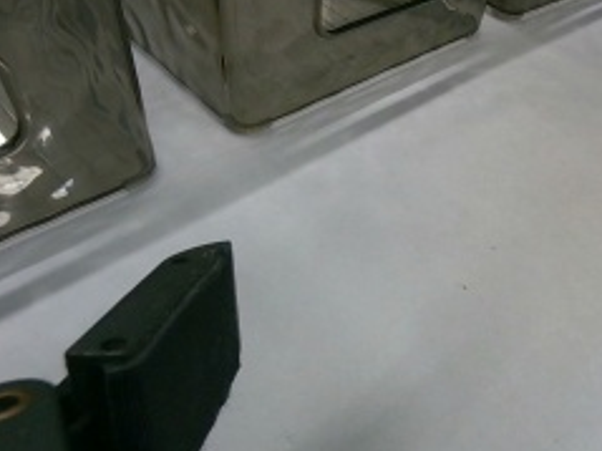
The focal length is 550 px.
### What depth would a depth sensor at the camera report for the surface at (x=132, y=381)?
(A) 14 centimeters
(B) 7 centimeters
B

### is the surface at (x=532, y=422) more distant from the lens than the surface at (x=429, y=114)
(A) No
(B) Yes
A

### How much is the distance from the surface at (x=532, y=422) to the surface at (x=331, y=41)?
(A) 15 centimeters
(B) 10 centimeters
(C) 6 centimeters
A

### what is distance between the surface at (x=132, y=381) and the surface at (x=240, y=122)
(A) 16 centimeters
(B) 7 centimeters
(C) 3 centimeters
(D) 2 centimeters
A

### How far back from the lens is the surface at (x=240, y=122)?
(A) 92 centimeters
(B) 21 centimeters
(C) 44 centimeters
(D) 10 centimeters
B

### Of the surface at (x=331, y=41) and the surface at (x=248, y=313), which has the smaller depth?
(A) the surface at (x=331, y=41)
(B) the surface at (x=248, y=313)
B

